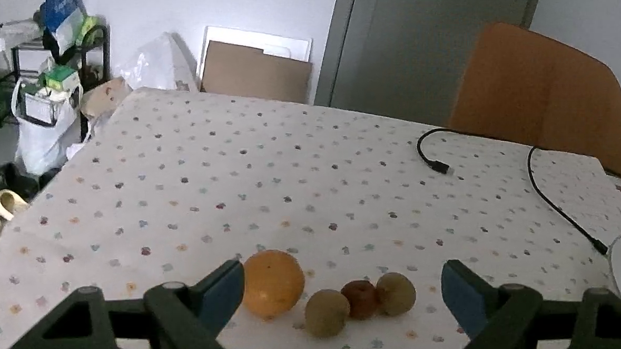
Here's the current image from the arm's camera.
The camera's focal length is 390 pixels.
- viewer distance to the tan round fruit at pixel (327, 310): 21 centimeters.
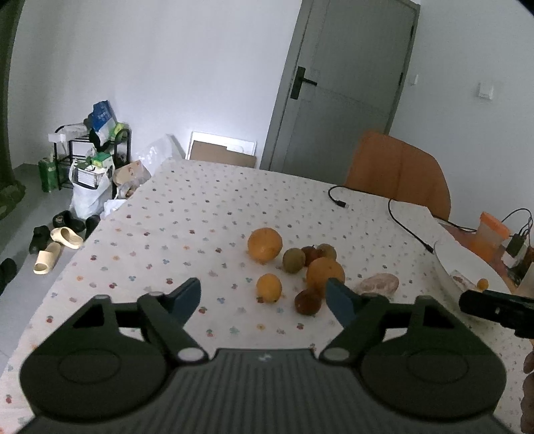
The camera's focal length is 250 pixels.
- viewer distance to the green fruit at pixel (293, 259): 27 centimeters.
